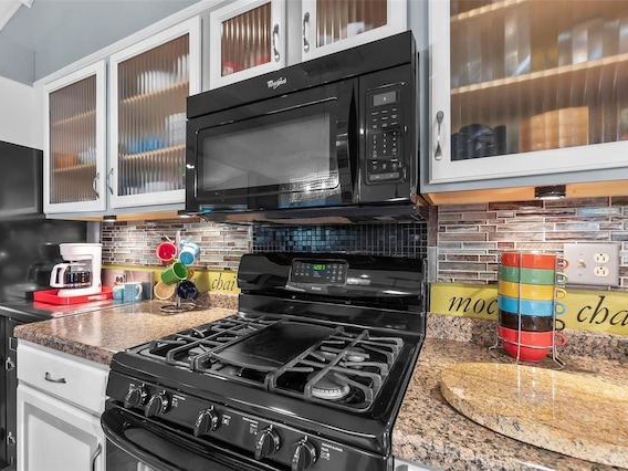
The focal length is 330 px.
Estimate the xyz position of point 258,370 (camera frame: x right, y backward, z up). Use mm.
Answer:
(-142, -839, -344)

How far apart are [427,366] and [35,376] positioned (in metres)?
1.40

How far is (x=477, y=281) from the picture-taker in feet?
3.74

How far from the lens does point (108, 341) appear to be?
1098mm

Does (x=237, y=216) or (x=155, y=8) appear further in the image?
(x=155, y=8)

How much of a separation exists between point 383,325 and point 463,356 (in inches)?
10.8

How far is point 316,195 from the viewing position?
3.33 ft

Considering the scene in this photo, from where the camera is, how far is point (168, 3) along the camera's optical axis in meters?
1.82

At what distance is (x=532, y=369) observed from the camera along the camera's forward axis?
807mm

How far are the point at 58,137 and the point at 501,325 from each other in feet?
7.76

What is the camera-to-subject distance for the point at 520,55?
2.86ft

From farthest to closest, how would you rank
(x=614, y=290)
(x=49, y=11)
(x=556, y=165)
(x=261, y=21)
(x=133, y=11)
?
(x=49, y=11) → (x=133, y=11) → (x=261, y=21) → (x=614, y=290) → (x=556, y=165)

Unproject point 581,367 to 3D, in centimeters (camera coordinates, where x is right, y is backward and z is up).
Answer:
(72, -90, -36)

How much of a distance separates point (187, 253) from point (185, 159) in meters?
0.52

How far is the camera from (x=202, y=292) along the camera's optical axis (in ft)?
5.73

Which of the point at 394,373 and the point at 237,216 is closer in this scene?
the point at 394,373

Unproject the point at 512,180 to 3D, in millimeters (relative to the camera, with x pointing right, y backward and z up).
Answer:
(515, -863, 142)

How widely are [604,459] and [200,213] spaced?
1.21 metres

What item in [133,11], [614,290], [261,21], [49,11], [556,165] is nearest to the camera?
[556,165]

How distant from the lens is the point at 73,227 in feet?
7.01

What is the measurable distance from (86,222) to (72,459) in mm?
1572

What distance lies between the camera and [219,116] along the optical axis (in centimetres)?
119

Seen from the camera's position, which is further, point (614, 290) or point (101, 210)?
point (101, 210)
